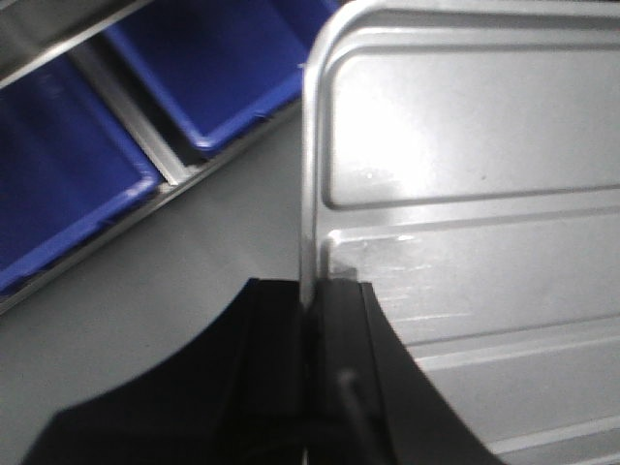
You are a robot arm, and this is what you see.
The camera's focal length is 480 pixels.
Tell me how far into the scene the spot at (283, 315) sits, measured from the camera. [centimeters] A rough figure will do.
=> From the lens, the spot at (283, 315) is about 10 cm away.
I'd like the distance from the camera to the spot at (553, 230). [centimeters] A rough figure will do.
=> The estimated depth of the spot at (553, 230) from the camera is 14 cm.
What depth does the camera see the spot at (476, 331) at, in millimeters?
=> The estimated depth of the spot at (476, 331) from the camera is 141 mm.
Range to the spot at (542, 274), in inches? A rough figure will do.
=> The depth of the spot at (542, 274) is 5 in.
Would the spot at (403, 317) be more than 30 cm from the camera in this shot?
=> no
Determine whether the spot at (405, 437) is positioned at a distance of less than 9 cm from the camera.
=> yes
